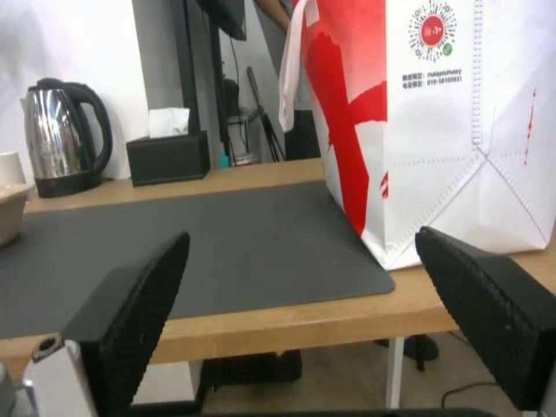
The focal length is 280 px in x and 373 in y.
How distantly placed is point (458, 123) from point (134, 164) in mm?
756

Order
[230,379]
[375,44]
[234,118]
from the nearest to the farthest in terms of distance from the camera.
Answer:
1. [375,44]
2. [230,379]
3. [234,118]

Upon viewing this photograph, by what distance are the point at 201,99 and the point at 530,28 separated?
3.223 ft

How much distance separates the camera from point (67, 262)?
0.413 metres

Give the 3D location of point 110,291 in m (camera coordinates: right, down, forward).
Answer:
(-0.047, 0.017, 0.079)

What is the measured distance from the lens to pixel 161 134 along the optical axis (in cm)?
80.6

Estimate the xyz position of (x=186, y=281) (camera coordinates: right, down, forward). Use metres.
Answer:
(-0.110, 0.062, 0.338)

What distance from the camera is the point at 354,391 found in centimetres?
124.2

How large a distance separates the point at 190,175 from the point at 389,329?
650 millimetres

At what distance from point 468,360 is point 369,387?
0.507 meters

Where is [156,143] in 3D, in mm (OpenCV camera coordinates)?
(-331, -137, 759)

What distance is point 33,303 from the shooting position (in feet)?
1.074

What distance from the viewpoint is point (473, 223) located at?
0.972 feet

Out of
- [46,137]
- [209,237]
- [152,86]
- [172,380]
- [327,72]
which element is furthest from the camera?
[172,380]

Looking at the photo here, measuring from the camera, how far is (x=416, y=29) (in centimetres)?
26.8

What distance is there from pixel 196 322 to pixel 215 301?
30mm

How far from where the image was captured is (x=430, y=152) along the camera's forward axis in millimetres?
285

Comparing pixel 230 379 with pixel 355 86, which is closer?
pixel 355 86

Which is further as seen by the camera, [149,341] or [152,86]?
[152,86]

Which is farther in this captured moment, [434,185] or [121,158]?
[121,158]

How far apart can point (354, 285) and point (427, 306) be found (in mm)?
69

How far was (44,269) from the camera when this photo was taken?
402mm

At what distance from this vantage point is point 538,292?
0.075 m
